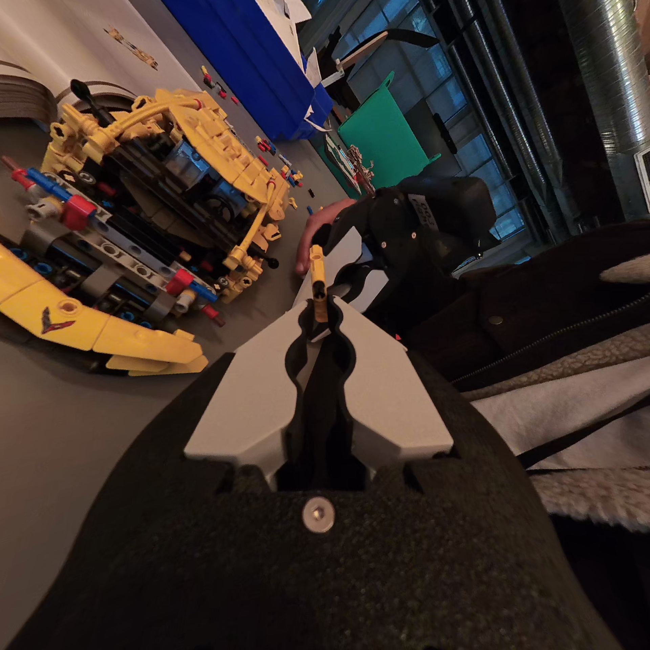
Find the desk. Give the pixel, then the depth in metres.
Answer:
(88,422), 0.112 metres

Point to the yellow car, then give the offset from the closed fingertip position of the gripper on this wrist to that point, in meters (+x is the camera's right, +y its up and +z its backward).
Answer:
[151,197], offset (-0.089, 0.051, 0.012)

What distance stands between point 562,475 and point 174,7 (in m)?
0.695

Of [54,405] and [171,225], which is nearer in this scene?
[54,405]

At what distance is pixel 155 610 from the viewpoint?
0.039 metres

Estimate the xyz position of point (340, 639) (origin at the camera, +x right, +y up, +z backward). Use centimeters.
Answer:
(0.2, -4.3, -3.7)

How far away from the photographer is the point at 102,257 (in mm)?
132

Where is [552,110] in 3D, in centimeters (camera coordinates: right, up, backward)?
(326.5, 308.1, -391.7)

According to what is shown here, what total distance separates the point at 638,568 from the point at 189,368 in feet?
0.852

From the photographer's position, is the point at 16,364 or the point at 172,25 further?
the point at 172,25

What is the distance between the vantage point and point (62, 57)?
0.509 feet

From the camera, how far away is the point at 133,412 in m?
0.126

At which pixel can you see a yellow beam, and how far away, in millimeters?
(318, 281), 135 millimeters

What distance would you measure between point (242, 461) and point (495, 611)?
0.166 ft

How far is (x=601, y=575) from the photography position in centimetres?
15.1

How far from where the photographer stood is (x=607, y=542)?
0.155 m

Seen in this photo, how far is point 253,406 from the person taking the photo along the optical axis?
7.5 centimetres

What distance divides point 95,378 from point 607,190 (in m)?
5.806

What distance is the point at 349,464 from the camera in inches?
7.34

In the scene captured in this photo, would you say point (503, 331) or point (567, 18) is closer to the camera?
point (503, 331)
